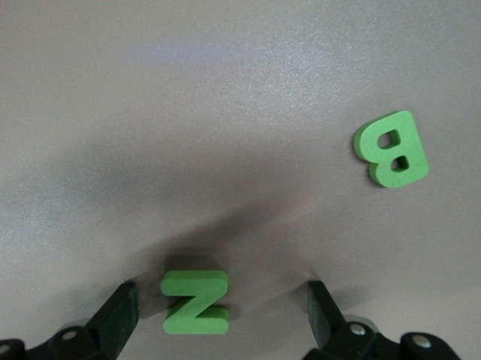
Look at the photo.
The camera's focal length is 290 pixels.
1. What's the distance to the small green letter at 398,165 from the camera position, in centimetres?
13 cm.
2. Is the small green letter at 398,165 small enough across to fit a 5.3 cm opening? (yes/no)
Yes.
